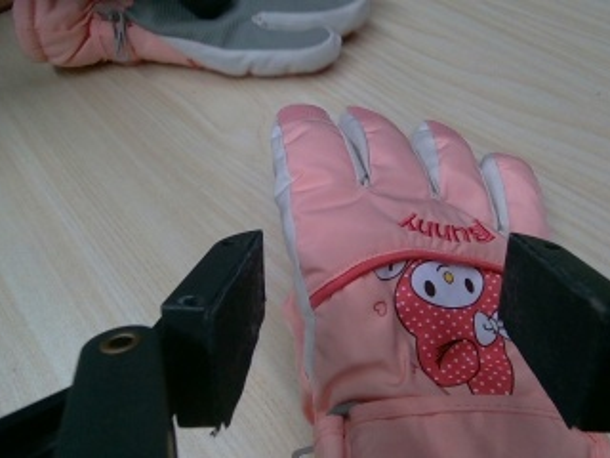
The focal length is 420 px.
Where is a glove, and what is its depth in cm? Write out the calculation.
Position in the image: (231, 37)
Edge pixels: (20, 38), (340, 38)
Apparent size = 340 - 20 = 320 px
Actual size ≈ 19.3 cm
Distance from the camera = focal length × actual size / apparent size = 420 × 19.3 / 320 = 25.3 cm
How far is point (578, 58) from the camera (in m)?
0.239
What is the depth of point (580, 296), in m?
0.068
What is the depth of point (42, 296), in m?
0.182
